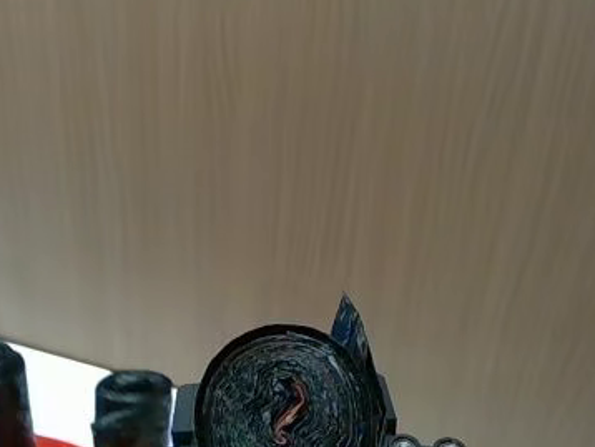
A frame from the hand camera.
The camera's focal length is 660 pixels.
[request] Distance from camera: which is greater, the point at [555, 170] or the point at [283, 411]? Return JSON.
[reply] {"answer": "point at [555, 170]"}
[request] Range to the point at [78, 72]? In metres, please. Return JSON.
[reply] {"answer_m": 0.535}
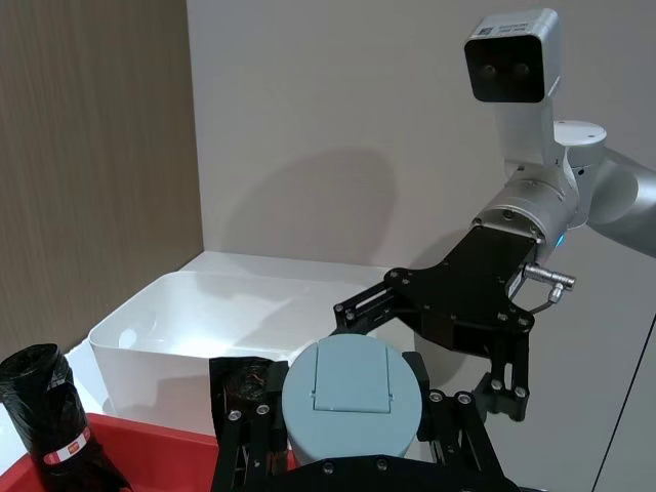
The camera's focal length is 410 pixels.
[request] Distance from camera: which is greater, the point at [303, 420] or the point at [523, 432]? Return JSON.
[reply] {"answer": "point at [523, 432]"}
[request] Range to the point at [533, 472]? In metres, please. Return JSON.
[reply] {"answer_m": 1.029}
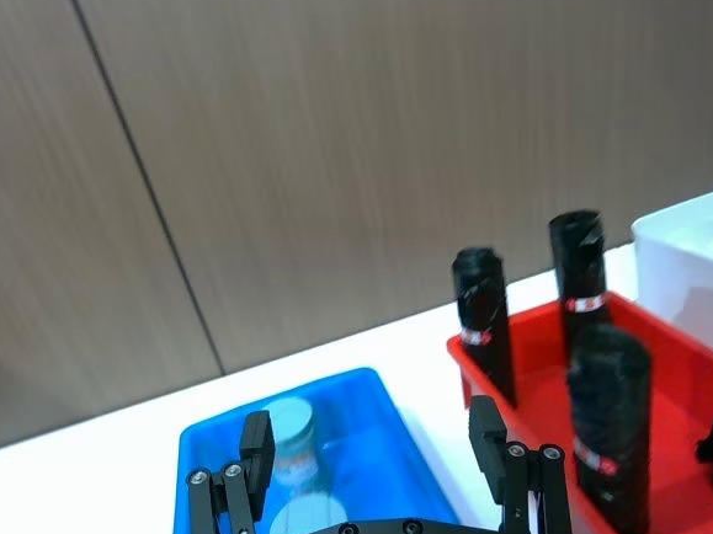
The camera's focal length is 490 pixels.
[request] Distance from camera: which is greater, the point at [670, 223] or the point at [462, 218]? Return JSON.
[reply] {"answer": "point at [462, 218]"}
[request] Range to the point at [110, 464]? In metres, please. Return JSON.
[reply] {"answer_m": 0.494}
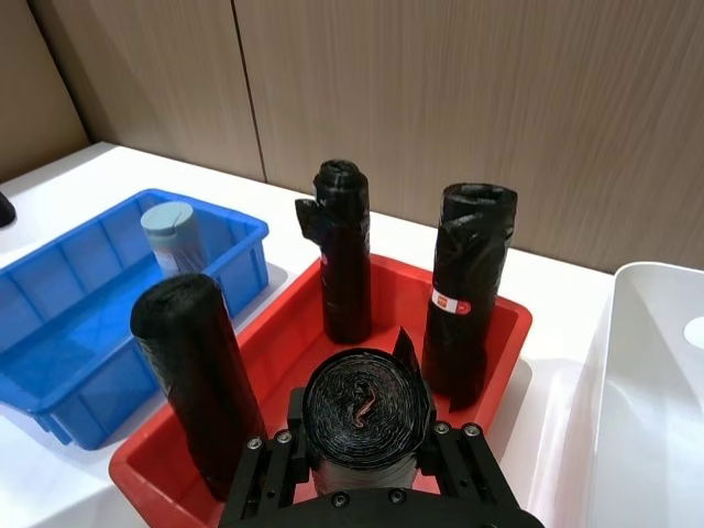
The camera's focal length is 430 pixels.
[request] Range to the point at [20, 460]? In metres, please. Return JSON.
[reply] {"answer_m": 0.317}
